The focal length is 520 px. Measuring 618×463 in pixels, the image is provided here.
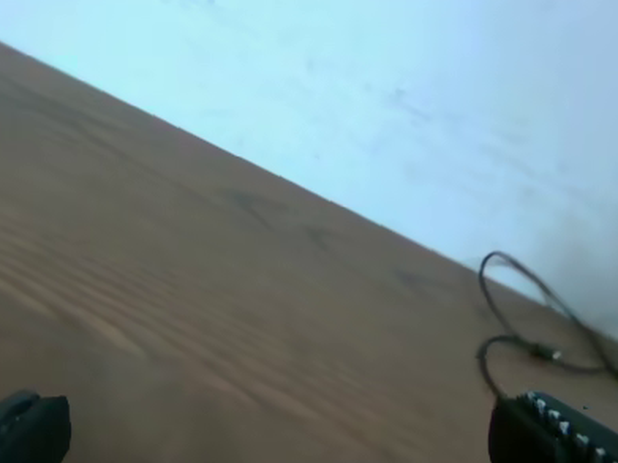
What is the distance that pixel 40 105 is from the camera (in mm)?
499

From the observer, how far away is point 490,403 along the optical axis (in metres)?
0.438

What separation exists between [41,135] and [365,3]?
344 millimetres

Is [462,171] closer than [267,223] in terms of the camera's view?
No

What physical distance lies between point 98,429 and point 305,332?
0.180 metres

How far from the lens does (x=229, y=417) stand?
0.990 feet

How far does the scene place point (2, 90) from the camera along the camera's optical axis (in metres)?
0.488

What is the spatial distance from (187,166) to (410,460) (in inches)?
13.89

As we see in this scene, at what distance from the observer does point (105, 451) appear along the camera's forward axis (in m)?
0.249

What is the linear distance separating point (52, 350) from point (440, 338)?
1.112 ft

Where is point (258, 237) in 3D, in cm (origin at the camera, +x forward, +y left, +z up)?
(48.5, 4.8, -0.6)

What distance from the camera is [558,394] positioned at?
0.504 m

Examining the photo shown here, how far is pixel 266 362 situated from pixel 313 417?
49mm

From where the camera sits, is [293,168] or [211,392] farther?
[293,168]

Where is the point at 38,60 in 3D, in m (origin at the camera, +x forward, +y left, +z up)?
(0.582, 0.314, 0.199)

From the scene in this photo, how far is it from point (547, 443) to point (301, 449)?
0.820 ft

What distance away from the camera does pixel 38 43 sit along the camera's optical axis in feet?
1.884

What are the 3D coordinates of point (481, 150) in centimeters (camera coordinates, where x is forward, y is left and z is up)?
(59.6, -19.5, 9.2)

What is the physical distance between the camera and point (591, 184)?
23.76 inches

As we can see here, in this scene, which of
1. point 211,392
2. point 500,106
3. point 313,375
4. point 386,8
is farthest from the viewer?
point 500,106

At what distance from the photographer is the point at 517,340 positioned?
0.556 meters

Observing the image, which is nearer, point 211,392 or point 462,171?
point 211,392

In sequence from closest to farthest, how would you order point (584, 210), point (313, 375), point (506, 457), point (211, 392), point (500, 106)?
point (506, 457), point (211, 392), point (313, 375), point (500, 106), point (584, 210)
